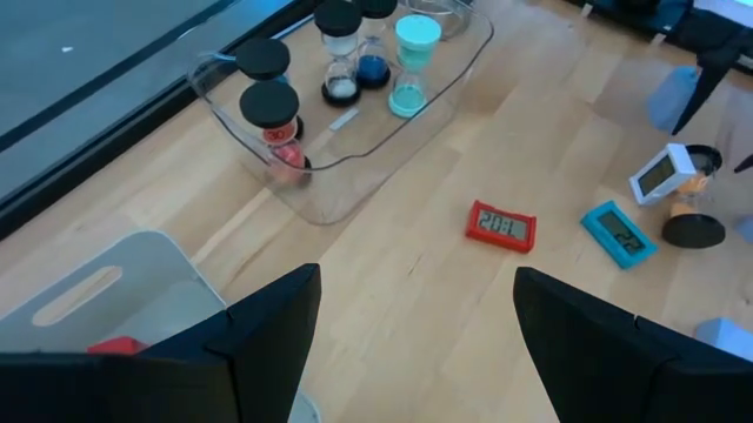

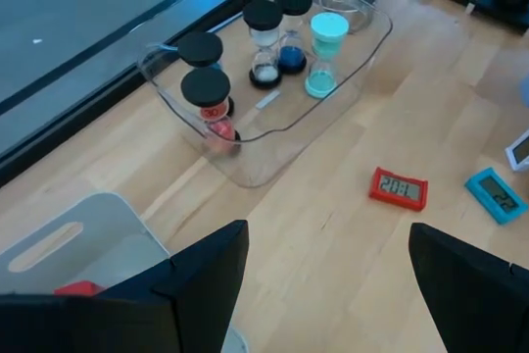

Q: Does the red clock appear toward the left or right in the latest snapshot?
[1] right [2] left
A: 1
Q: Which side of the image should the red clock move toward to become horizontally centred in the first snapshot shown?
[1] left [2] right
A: 1
